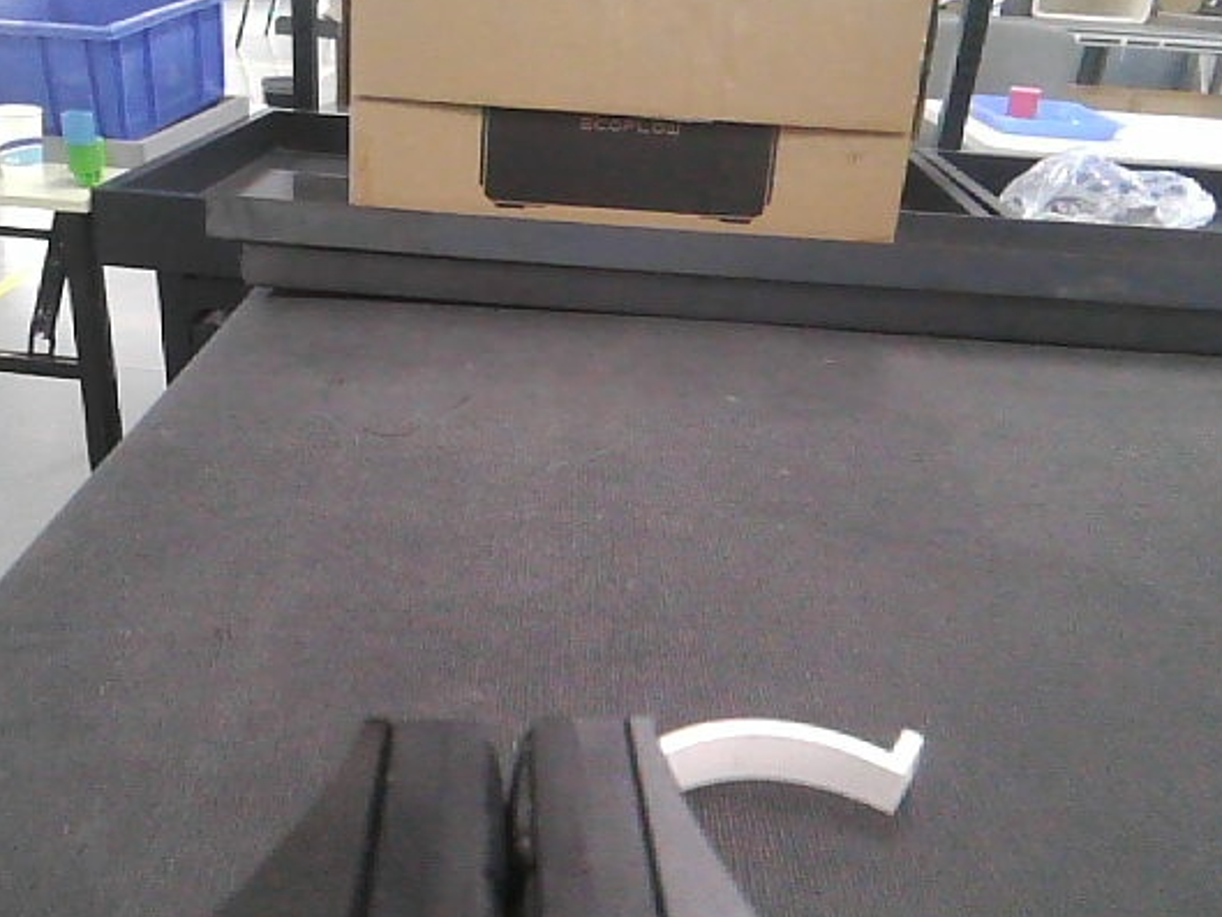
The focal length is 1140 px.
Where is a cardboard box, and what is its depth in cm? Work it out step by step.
Pixel: (694, 98)
Endpoints: (352, 102), (915, 102)
Size in pixels = 915 - 352 = 563 px
Real size ≈ 45.0 cm
Distance = focal length × real size / size in pixels = 1140 × 45.0 / 563 = 91.1 cm
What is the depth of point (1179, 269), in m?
0.915
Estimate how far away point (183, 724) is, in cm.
49.0
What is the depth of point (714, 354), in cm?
90.0
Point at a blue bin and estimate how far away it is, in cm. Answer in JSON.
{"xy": [125, 51], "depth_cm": 148.8}
